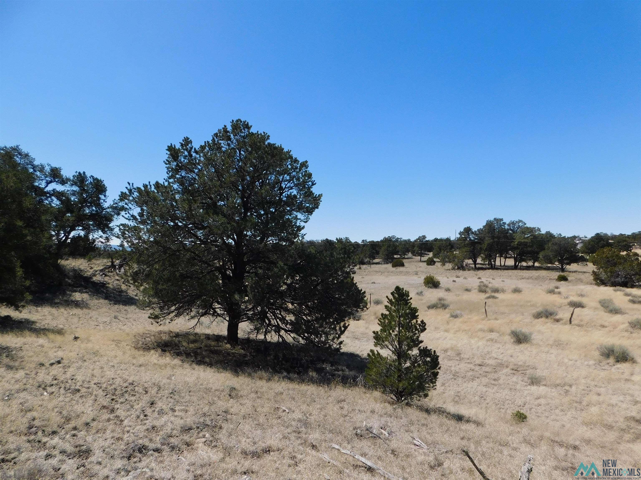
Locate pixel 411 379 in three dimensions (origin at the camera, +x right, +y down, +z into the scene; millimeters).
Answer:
(3227, 4976, 10531)

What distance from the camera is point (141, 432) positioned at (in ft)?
20.5

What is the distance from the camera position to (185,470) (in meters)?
5.26

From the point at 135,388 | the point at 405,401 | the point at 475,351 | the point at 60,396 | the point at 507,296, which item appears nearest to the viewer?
the point at 60,396

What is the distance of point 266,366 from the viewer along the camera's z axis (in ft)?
46.8

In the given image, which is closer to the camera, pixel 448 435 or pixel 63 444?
pixel 63 444

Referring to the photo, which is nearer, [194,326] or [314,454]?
[314,454]

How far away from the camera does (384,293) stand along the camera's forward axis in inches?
1563

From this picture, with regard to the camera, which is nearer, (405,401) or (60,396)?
(60,396)

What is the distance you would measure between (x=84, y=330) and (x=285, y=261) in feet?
40.2

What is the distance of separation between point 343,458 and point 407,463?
142cm

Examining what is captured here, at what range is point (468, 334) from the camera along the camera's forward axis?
23281 millimetres

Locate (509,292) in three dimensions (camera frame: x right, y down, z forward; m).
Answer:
(24.45, 6.79, 38.38)

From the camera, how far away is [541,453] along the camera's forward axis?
7.56 meters

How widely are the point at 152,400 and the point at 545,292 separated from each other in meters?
43.2

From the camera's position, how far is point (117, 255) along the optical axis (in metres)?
14.6

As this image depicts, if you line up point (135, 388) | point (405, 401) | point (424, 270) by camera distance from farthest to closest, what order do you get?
point (424, 270) > point (405, 401) > point (135, 388)

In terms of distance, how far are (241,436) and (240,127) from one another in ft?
41.8

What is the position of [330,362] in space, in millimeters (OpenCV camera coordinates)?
(566, 7007, 16922)

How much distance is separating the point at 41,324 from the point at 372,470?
20276 millimetres

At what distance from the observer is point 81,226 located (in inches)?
1171

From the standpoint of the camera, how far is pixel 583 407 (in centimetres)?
1198

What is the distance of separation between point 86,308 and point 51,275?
6239 millimetres
